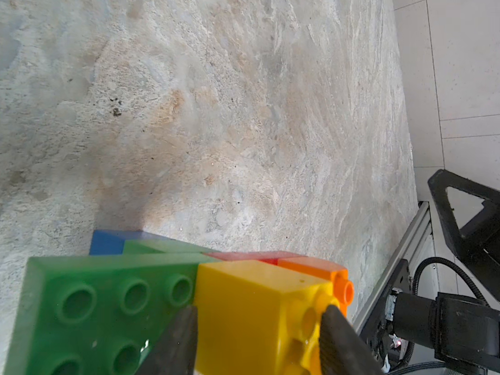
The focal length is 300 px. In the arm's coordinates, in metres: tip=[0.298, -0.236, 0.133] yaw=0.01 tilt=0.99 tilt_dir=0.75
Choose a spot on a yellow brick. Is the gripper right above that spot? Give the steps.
Yellow brick: at (261, 305)
Spot straight below the gripper: (259, 316)
Offset right in the image ≈ -0.011 m
Offset up in the image ≈ 0.008 m
Image right, in the arm's axes = (cos(yaw), sin(yaw)) = (cos(0.01), sin(0.01)) = (1.000, 0.010)
Image up, in the arm's axes = (-sin(yaw), cos(yaw)) = (-0.010, 1.000)
Move = offset right × image right + offset up × image up = -0.011 × (1.000, 0.010) + 0.008 × (-0.010, 1.000) = (-0.011, 0.008) m
Goal = tip + move = (0.298, -0.236) + (-0.011, 0.008) = (0.287, -0.228) m
Distance to move = √((-0.011)² + 0.008²) = 0.014 m
Lined up (within 0.02 m)? 0.014 < 0.02, so yes
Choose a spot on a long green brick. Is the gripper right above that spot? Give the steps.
Long green brick: at (97, 307)
Spot straight below the gripper: (259, 316)
Offset right in the image ≈ -0.040 m
Offset up in the image ≈ 0.008 m
Image right, in the arm's axes = (cos(yaw), sin(yaw)) = (cos(0.01), sin(0.01)) = (1.000, 0.010)
Image up, in the arm's axes = (-sin(yaw), cos(yaw)) = (-0.010, 1.000)
Move = offset right × image right + offset up × image up = -0.040 × (1.000, 0.010) + 0.008 × (-0.010, 1.000) = (-0.040, 0.008) m
Goal = tip + move = (0.298, -0.236) + (-0.040, 0.008) = (0.258, -0.228) m
Distance to move = √((-0.040)² + 0.008²) = 0.041 m
Lined up (within 0.02 m)? 0.041 ≥ 0.02, so no
